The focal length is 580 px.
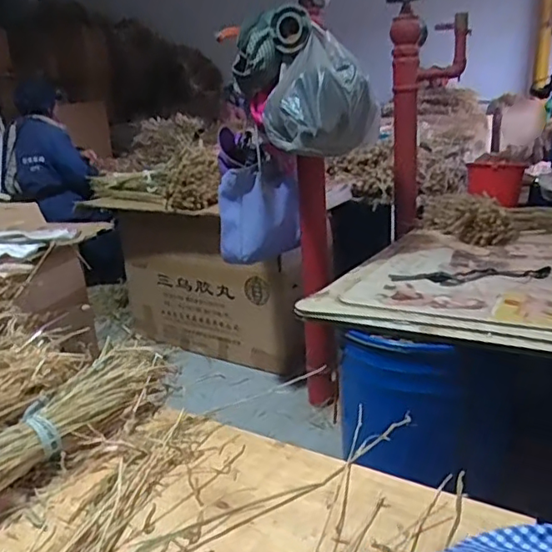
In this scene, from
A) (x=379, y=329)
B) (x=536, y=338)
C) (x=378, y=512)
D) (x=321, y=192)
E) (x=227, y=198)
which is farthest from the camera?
(x=321, y=192)

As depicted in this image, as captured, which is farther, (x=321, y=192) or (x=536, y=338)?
(x=321, y=192)

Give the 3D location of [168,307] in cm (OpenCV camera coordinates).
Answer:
(-42.6, 12.5, 229.0)

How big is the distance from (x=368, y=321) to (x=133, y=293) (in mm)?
1515

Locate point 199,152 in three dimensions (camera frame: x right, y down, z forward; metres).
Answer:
(-0.302, -0.490, 2.294)

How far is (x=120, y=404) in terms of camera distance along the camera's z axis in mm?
711

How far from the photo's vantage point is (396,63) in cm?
205.2

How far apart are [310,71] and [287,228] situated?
47.5 cm

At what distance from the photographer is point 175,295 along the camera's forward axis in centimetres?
222.9

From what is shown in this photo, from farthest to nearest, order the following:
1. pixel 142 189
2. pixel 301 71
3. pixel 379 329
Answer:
1. pixel 142 189
2. pixel 301 71
3. pixel 379 329

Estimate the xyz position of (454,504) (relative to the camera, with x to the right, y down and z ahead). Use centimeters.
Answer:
(17.0, 21.8, 54.2)

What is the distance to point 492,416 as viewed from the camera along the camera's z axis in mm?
1071

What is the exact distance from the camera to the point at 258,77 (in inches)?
59.54

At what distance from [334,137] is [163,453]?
3.125 ft

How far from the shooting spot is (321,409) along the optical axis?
1.761 metres

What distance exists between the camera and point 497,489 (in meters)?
1.207

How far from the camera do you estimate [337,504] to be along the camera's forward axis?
1.821 feet

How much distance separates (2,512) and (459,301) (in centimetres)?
92.2

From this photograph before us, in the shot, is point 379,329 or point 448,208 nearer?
point 379,329

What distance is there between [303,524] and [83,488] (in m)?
0.243

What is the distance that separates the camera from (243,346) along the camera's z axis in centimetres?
215.2

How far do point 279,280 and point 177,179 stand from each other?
50.4 centimetres

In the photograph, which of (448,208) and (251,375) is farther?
(251,375)
